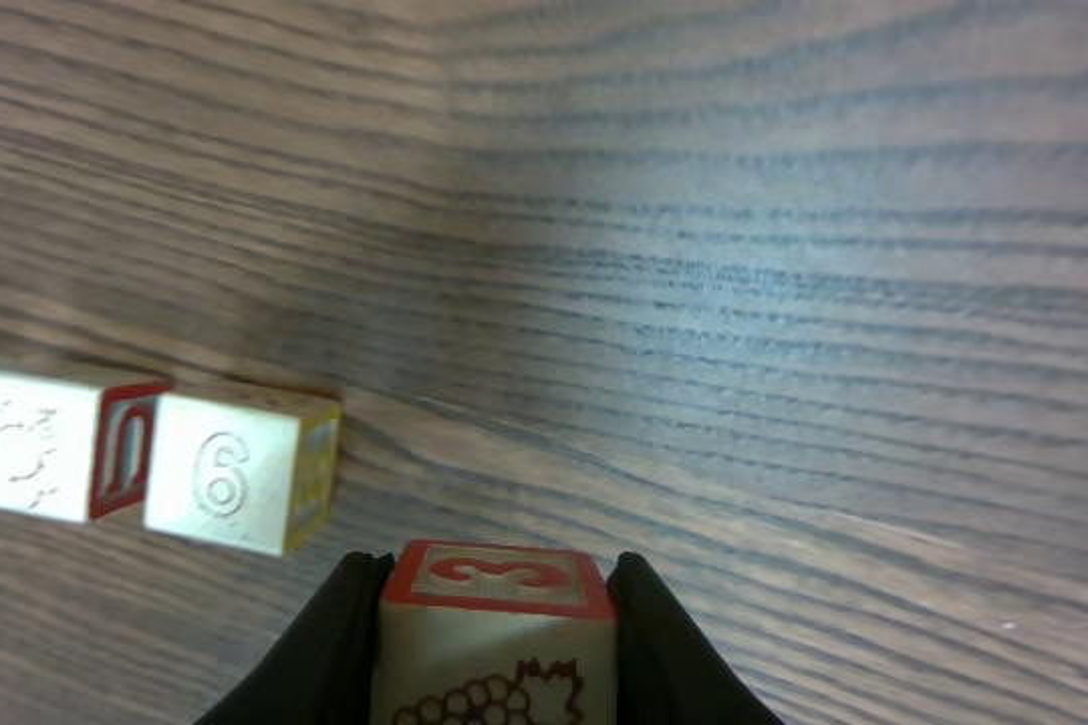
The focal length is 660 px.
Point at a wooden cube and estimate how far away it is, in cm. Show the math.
Position in the image: (496, 617)
Edge pixels: (379, 632), (615, 632)
Size in pixels = 615 - 379 = 236 px
Physical size ≈ 2.8 cm
Distance = focal length · physical size / size in pixels = 660 · 2.8 / 236 = 7.8 cm
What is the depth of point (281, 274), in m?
0.161
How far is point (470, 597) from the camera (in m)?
0.082
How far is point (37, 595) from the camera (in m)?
0.173
